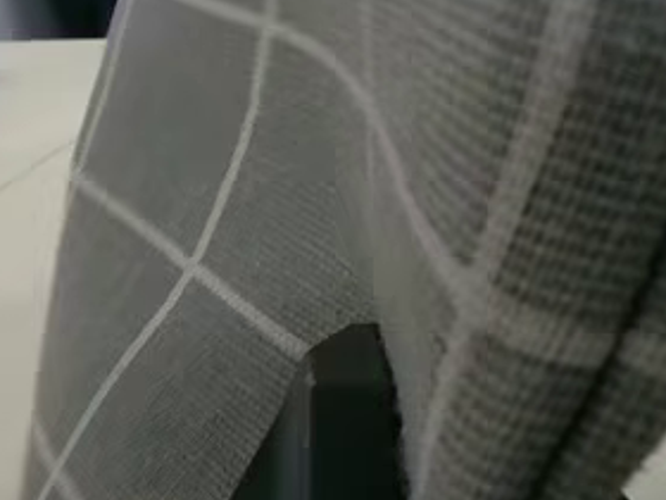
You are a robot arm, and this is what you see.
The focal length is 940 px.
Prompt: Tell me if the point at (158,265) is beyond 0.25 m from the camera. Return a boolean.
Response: false

